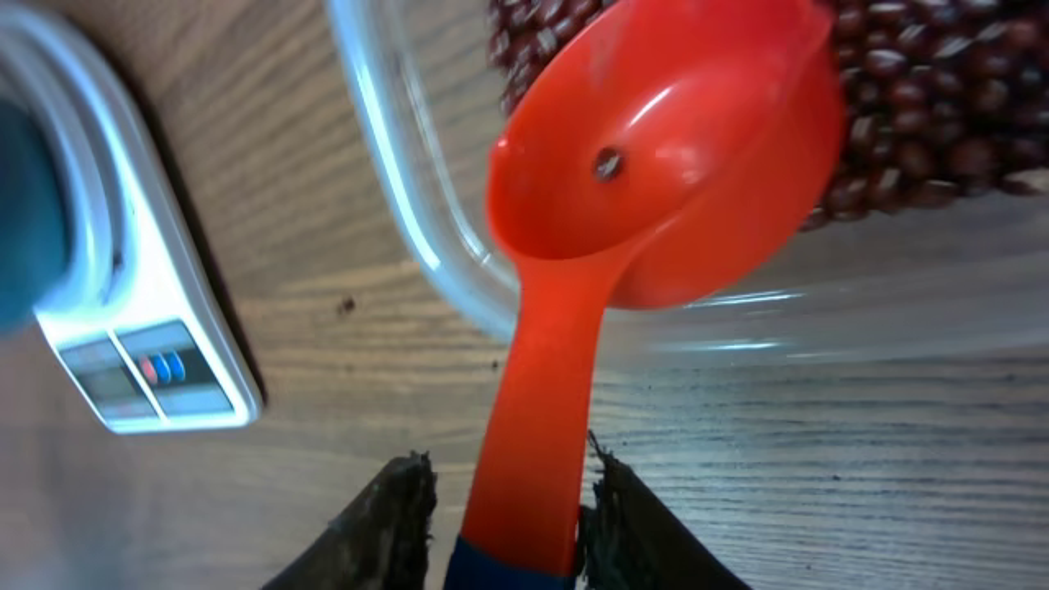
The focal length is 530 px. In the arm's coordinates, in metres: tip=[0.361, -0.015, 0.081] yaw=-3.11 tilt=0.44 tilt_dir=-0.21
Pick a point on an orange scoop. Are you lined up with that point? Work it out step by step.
Orange scoop: pixel (664, 153)
Spot straight below the gripper: (637, 319)
Gap right in the picture ≈ 0.011 m
Gap up in the picture ≈ 0.055 m
Picture right, in the arm's axes = (cos(yaw), sin(yaw)) = (cos(-3.11), sin(-3.11)) = (-1.000, -0.032)
Picture up, in the arm's axes = (-sin(yaw), cos(yaw)) = (0.032, -1.000)
Move = gap right × picture right + gap up × picture up = 0.011 × (-1.000, -0.032) + 0.055 × (0.032, -1.000) = (-0.009, -0.055) m
New position = tip + move = (0.361, -0.015) + (-0.009, -0.055) = (0.352, -0.070) m
Length of the move = √((-0.009)² + (-0.055)²) = 0.056 m
Lined up (within 0.02 m)? 0.056 ≥ 0.02, so no
